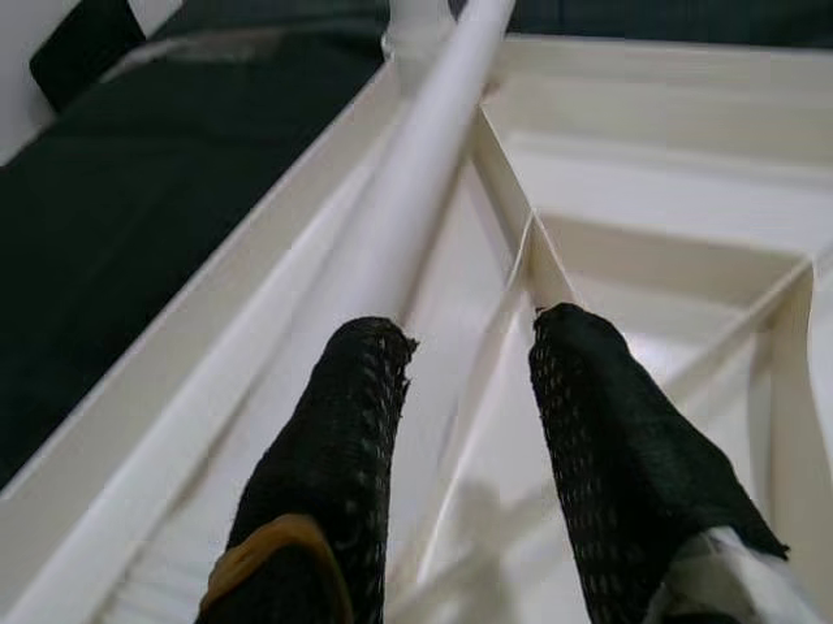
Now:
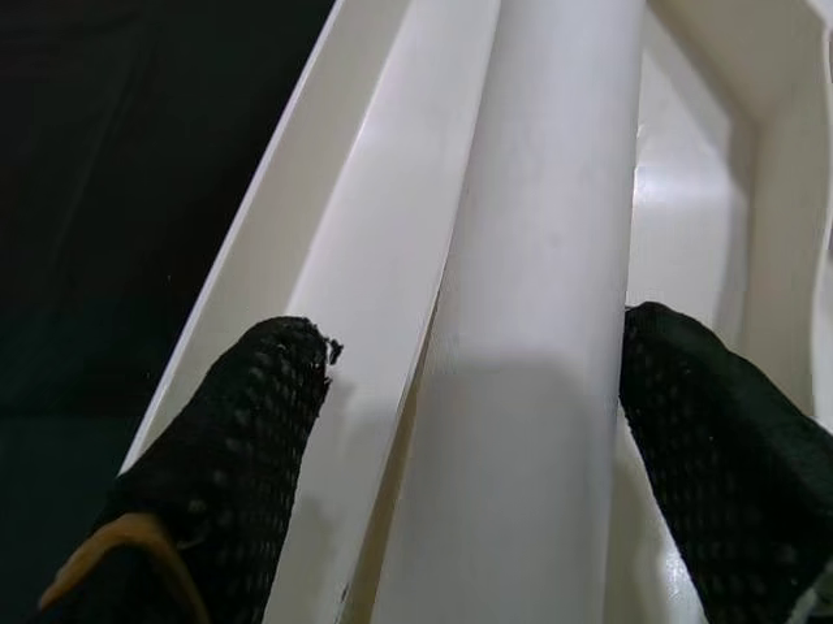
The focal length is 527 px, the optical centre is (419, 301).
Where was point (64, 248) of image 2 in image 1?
[119, 286]
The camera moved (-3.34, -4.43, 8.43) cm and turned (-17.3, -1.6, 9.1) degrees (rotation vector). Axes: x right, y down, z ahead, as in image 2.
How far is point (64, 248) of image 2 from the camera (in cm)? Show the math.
Match in image 1: (119, 286)
Lens distortion: small
With the camera's turn undone = (119, 286) rotated by (17.3, 1.6, -9.1) degrees = (115, 172)
Disparity in y = 172 - 248 = -76 px
Pixels from centre = 172 - 301 = -129 px
Depth = (focal length × move down - pixels from centre × move ahead) / disparity = (527 × (-4.43) - (-129) × 8.43) / (-76) = (-2334.61 - (-1087.47)) / (-76) = -1247.14 / (-76) = 16.4 cm
